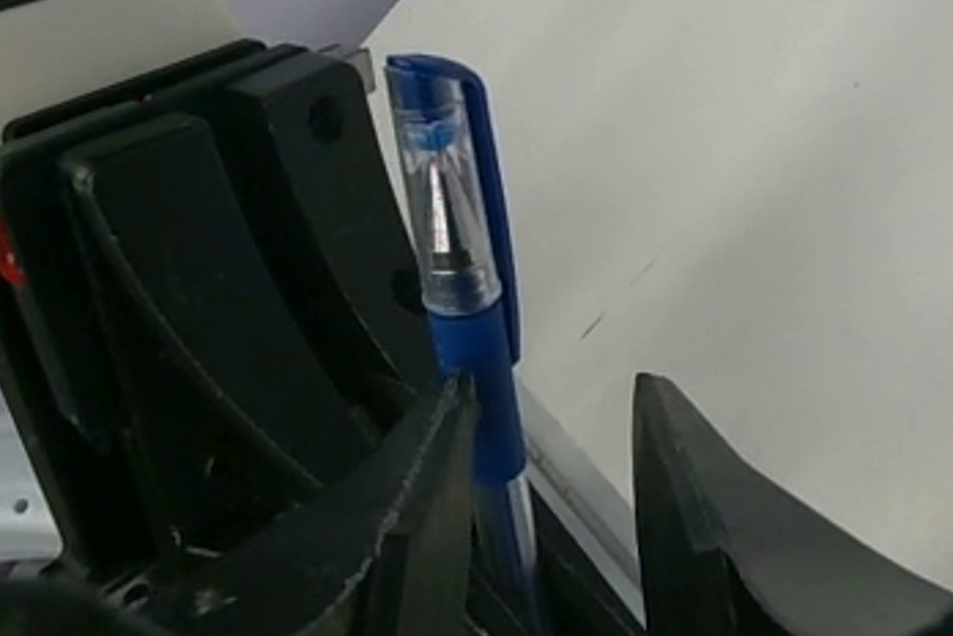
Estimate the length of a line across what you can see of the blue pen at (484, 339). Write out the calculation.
Actual span ≈ 1.2 cm
Endpoints: (435, 348), (519, 334)
Span in the image = √((519 − 435)² + (348 − 334)²) = 85 px
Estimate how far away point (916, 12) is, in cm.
46.3
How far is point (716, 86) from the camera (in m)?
0.506
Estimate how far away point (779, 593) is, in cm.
7.5
